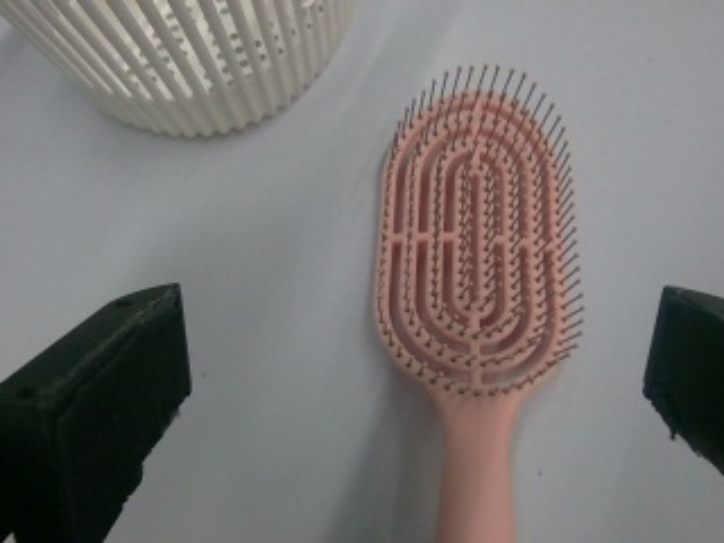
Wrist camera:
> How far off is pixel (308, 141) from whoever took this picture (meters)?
0.218 m
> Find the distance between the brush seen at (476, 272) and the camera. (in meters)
0.179 m
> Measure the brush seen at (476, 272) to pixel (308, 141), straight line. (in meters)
0.096 m
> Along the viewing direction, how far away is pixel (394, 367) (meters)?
0.183 m
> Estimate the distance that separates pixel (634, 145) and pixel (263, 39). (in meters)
0.158 m
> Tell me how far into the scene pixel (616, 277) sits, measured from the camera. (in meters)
0.188 m
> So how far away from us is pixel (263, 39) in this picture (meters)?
0.175 m
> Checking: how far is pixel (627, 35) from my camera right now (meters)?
0.225 m
